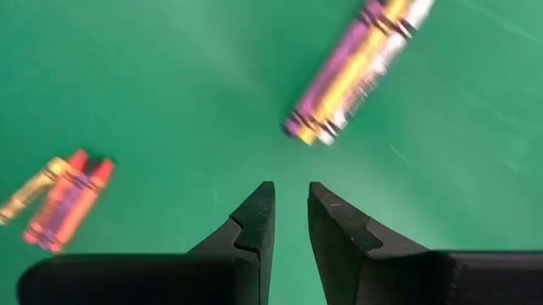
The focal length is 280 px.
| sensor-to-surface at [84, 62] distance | 0.167 meters |
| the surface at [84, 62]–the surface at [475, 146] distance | 0.234 meters |
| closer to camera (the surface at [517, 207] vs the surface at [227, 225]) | the surface at [227, 225] |
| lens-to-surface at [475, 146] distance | 0.153 meters |
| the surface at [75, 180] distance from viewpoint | 0.186 meters |
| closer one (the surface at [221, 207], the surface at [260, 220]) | the surface at [260, 220] |
